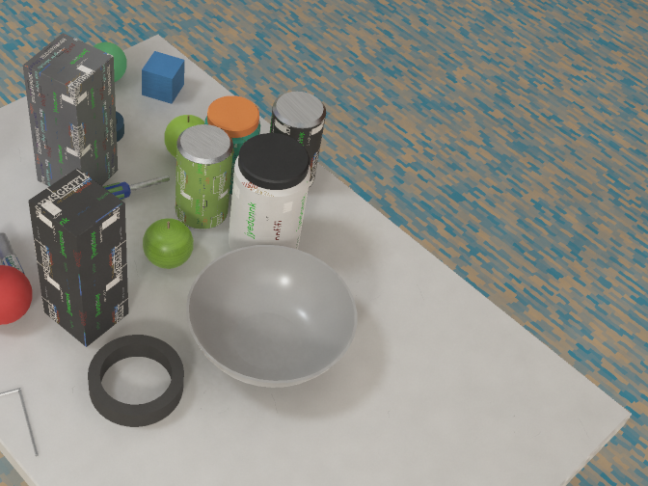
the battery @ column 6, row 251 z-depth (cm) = 113
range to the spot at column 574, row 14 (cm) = 269
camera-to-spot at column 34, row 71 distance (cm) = 109
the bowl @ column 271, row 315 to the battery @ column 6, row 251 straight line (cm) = 32
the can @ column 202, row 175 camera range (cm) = 114
